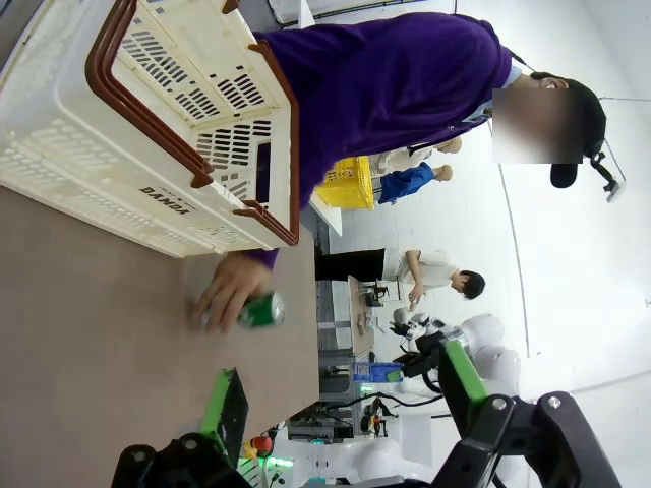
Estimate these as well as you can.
Depth reading at the spot at pixel (x=511, y=291) in m? No need to be exact. Format: JSON
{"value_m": 3.07}

So how far away from us is the basket at (x=81, y=193) in this picture in m? No need to be exact. Format: JSON
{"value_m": 0.26}

Could you check which is nearer to the camera, the spot at pixel (x=461, y=211) or the green can at (x=260, y=311)? Format: JSON
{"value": "green can at (x=260, y=311)"}

What's the length of the vector from the basket at (x=81, y=193) to the spot at pixel (x=59, y=418) in m? No need to be exact. Format: JSON
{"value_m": 0.20}

Tell me the distance between the camera and the spot at pixel (x=107, y=107). Use m. No need to be exact. Format: JSON
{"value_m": 0.17}

